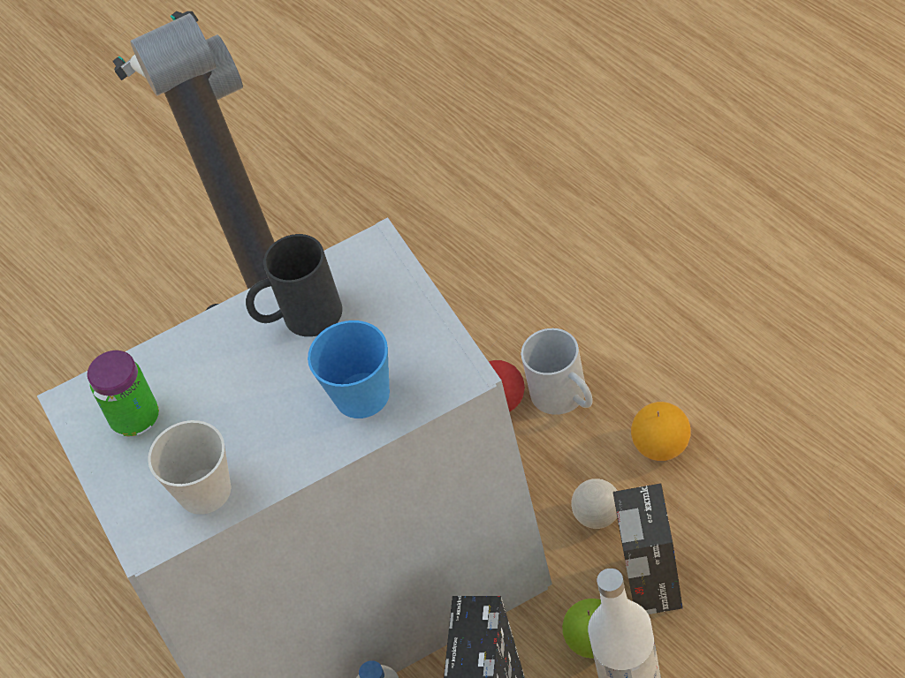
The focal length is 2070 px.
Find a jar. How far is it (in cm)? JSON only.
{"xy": [122, 393], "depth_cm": 234.3}
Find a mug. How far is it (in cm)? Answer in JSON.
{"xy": [555, 372], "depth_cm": 294.0}
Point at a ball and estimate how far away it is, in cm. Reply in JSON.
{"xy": [594, 503], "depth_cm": 273.1}
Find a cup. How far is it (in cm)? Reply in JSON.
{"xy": [352, 367], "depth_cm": 239.6}
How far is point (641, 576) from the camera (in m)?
2.612
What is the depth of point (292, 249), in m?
2.428
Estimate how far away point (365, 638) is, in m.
2.606
